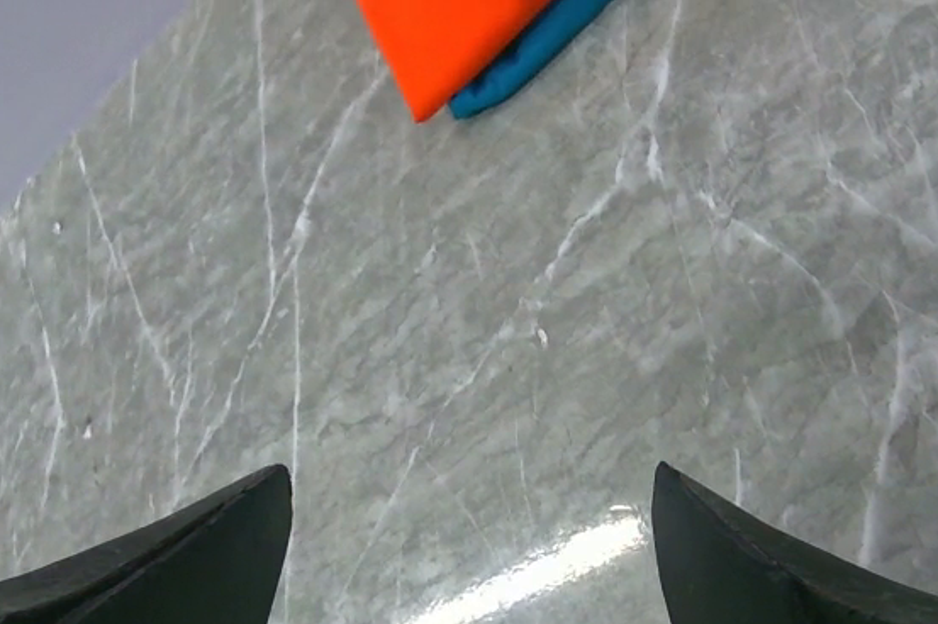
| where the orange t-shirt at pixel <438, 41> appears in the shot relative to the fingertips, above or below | above |
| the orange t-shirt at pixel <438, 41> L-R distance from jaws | 23 millimeters to the left |
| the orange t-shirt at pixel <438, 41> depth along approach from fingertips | 260 millimeters |
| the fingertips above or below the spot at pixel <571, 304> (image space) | below |
